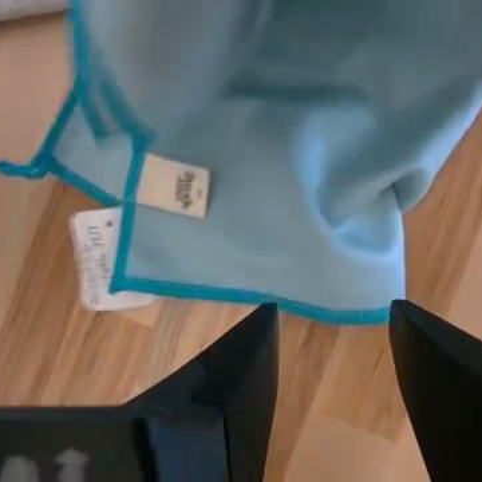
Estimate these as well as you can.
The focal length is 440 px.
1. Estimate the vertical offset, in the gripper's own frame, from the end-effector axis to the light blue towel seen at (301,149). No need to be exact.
Up by 0.03 m.
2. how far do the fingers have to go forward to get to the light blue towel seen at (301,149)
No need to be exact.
0.10 m.
